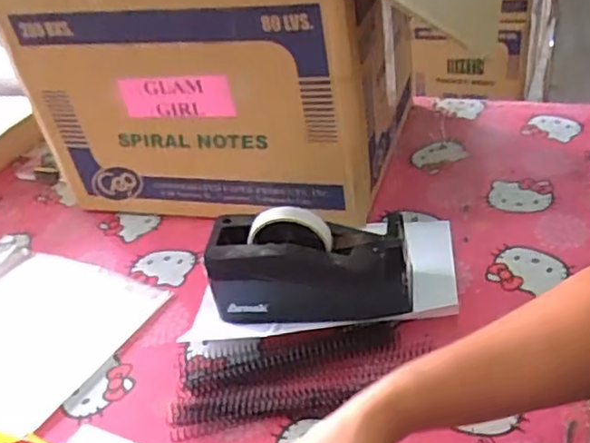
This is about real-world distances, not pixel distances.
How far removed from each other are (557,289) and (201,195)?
49.5cm

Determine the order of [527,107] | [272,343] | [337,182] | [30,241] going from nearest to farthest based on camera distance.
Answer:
[272,343]
[337,182]
[30,241]
[527,107]

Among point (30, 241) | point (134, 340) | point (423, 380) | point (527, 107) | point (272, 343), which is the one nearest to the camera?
point (423, 380)

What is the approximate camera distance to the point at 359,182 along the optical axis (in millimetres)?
748

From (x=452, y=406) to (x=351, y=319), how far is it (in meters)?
0.245

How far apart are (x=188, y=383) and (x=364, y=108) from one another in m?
0.350

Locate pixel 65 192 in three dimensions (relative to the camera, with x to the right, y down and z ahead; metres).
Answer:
(-0.329, -0.040, 0.931)

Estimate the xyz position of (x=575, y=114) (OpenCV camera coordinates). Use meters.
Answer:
(0.410, -0.156, 0.884)

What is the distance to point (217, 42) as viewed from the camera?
0.669m

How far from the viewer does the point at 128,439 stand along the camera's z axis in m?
0.561

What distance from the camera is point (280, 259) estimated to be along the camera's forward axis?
0.596 meters

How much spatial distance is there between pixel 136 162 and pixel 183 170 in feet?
0.207

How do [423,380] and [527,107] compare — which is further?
[527,107]

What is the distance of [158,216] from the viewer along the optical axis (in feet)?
2.780

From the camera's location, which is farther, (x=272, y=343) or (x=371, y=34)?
(x=371, y=34)

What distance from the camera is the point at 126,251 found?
79.8 cm

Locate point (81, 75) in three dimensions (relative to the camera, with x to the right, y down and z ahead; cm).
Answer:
(-24.2, -16.4, 74.3)

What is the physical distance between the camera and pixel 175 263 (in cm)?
76.8

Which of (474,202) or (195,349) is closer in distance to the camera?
(195,349)

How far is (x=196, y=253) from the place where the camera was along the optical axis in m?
0.783

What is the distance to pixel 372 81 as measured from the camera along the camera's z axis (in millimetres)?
703

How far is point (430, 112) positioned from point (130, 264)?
0.504 metres

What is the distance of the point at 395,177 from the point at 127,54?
14.12 inches
